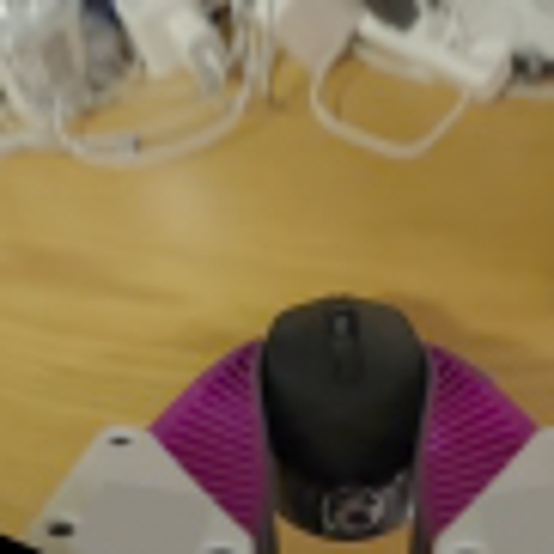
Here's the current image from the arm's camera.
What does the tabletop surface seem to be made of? Wood, or a wood-look finish
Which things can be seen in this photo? A computer mouse, cables, a tabletop and gripper fingers
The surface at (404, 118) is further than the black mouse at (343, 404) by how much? 0.220 metres.
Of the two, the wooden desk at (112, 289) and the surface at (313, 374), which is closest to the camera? The surface at (313, 374).
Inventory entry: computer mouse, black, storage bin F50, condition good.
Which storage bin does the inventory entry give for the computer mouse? The entry gives storage bin F50.
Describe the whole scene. A gripper with ribbed purple fingers is positioned around a black computer mouse on a light brown, wood-grained table. A tangle of white cables and other pale items lies along the far side, with clear tabletop in between. The picture is quite blurry.
